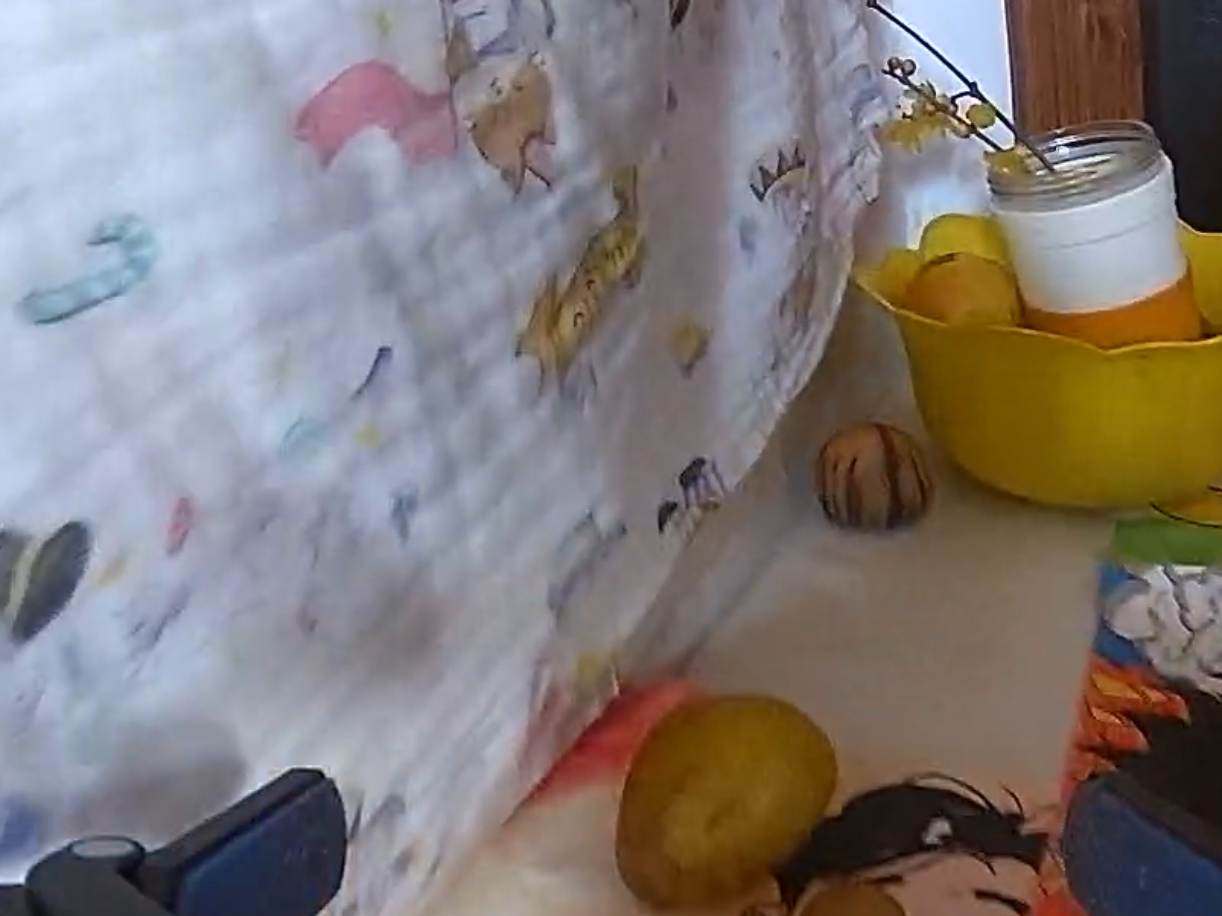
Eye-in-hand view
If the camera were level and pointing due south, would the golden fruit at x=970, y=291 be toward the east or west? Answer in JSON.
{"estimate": "west"}
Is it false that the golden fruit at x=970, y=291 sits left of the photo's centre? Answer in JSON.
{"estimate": "yes"}
